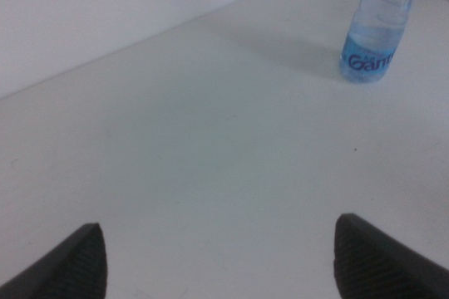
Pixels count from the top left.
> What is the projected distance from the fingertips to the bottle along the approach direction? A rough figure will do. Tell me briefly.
366mm more.
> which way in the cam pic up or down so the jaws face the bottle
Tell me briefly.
Direction: up.
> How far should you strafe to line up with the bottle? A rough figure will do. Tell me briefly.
Should be 195mm to the right.
